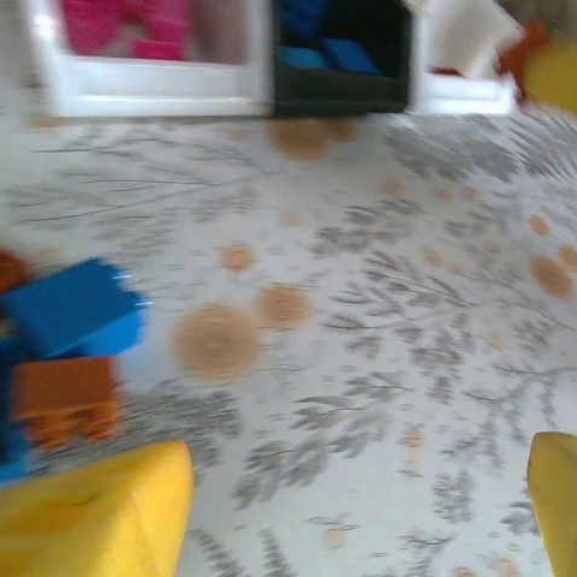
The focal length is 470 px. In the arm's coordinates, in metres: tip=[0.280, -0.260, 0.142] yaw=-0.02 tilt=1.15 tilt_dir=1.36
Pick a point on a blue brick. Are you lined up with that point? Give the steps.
Blue brick: pixel (76, 311)
Going straight down, the gripper lands at: (243, 555)
Offset right in the image ≈ -0.082 m
Offset up in the image ≈ 0.075 m
Image right, in the arm's axes = (cos(yaw), sin(yaw)) = (cos(-0.02), sin(-0.02)) = (1.000, -0.020)
Image up, in the arm's axes = (-sin(yaw), cos(yaw)) = (0.020, 1.000)
Move = offset right * image right + offset up * image up = -0.082 * (1.000, -0.020) + 0.075 * (0.020, 1.000) = (-0.081, 0.077) m
Goal = tip + move = (0.280, -0.260) + (-0.081, 0.077) = (0.199, -0.183) m
Length of the move = sqrt((-0.081)^2 + 0.077^2) = 0.112 m
Lined up (within 0.02 m)? 0.112 >= 0.02, so no
